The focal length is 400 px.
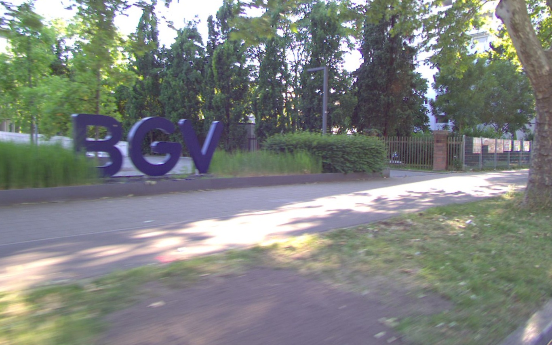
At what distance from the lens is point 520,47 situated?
27.0 ft

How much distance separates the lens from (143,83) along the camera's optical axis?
32997 millimetres

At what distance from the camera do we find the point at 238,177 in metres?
11.4

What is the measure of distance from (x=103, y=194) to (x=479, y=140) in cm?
2186

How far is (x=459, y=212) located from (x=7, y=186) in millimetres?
9060

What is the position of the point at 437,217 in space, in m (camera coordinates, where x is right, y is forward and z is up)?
(3.04, 7.85, -0.82)

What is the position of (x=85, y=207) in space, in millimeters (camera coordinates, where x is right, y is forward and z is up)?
(-3600, 7356, -641)

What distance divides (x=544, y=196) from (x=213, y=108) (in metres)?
22.9

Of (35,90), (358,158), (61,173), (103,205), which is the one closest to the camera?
(103,205)

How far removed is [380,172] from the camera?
16.1 metres

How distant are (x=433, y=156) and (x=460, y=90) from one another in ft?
27.2

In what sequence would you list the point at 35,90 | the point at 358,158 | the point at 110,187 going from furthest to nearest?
the point at 35,90 → the point at 358,158 → the point at 110,187

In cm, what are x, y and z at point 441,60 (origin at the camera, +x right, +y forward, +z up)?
(853, 2130, 559)

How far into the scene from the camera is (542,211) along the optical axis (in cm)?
825

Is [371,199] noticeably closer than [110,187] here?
No

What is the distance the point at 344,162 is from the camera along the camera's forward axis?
14863mm

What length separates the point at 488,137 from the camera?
979 inches

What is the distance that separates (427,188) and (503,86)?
2596 centimetres

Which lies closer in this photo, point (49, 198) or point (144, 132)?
point (49, 198)

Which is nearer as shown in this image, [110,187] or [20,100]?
[110,187]

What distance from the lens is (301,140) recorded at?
14980mm

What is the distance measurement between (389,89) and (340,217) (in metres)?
20.6

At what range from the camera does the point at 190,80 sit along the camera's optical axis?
95.6 ft
